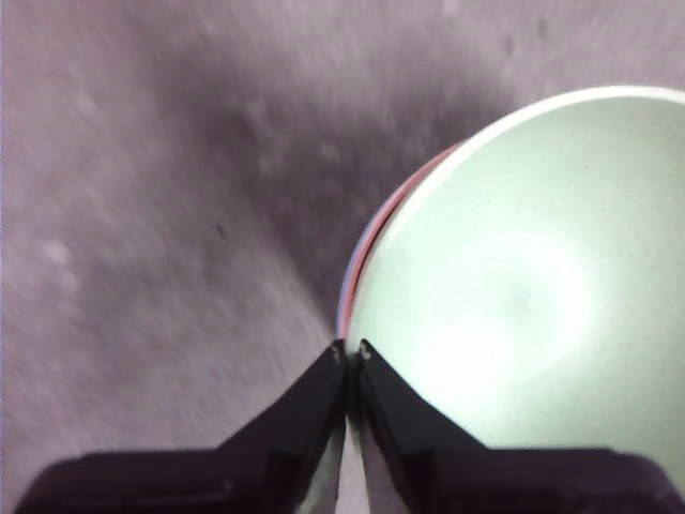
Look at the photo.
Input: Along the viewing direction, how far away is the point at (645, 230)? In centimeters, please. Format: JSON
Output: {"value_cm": 16.5}
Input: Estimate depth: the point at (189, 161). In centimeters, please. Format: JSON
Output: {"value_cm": 26.4}
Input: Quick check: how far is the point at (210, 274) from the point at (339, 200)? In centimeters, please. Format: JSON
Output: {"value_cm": 8.0}
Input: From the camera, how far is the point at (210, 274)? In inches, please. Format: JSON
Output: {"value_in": 10.0}
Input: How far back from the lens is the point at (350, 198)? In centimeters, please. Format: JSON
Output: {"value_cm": 26.9}
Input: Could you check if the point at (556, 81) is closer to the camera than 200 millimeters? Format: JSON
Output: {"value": false}
